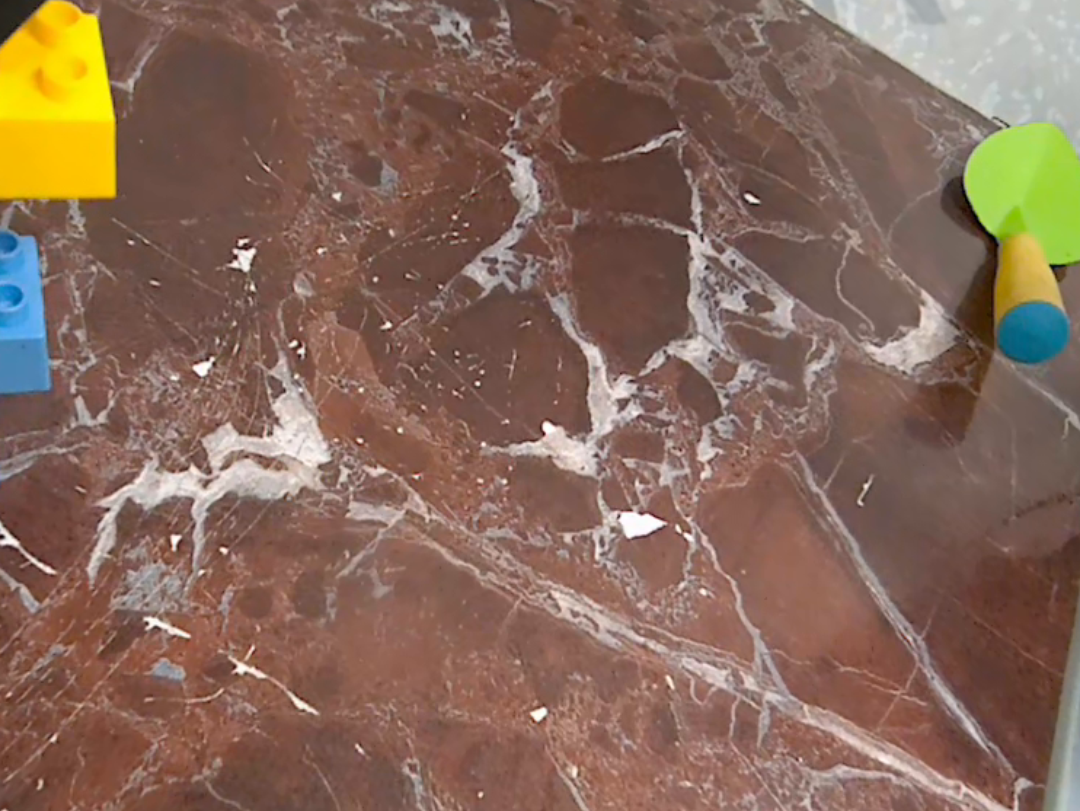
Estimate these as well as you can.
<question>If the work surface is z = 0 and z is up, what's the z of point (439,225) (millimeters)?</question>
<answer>0</answer>
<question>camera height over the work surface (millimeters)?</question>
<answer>243</answer>
